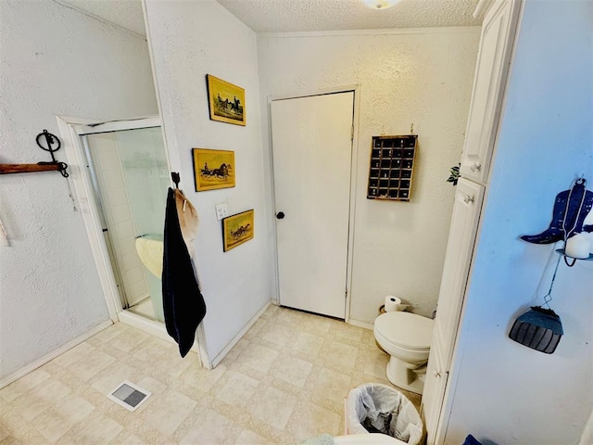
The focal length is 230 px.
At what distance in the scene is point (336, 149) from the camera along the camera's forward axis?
188cm

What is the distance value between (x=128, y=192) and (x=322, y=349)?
225 cm

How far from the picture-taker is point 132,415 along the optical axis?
1425 millimetres

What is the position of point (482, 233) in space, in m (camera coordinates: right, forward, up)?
(0.59, 0.74, -0.03)

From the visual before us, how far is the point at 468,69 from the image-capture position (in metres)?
1.50

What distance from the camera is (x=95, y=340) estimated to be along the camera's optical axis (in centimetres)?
203

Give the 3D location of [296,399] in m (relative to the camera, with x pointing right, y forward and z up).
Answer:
(0.00, 1.53, -1.15)

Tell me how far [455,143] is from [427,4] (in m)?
0.82

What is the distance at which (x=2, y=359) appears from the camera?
1606 millimetres

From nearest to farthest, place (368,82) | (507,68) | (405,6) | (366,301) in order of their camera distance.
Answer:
(507,68) < (405,6) < (368,82) < (366,301)

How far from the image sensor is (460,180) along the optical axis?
1082 mm

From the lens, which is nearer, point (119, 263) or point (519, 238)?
point (519, 238)

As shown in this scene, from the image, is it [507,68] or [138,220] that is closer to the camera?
[507,68]

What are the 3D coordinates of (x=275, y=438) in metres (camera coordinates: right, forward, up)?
(-0.12, 1.31, -1.20)

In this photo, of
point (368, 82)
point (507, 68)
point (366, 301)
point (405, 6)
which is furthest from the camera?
point (366, 301)

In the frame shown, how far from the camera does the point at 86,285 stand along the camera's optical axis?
2002 millimetres

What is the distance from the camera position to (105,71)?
191cm

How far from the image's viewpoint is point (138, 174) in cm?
205

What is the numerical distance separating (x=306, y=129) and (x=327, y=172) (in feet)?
1.30

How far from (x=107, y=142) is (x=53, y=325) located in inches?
60.6

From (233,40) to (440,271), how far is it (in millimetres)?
2317

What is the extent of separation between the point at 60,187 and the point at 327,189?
206 cm

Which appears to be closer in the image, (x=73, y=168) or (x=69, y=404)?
(x=69, y=404)
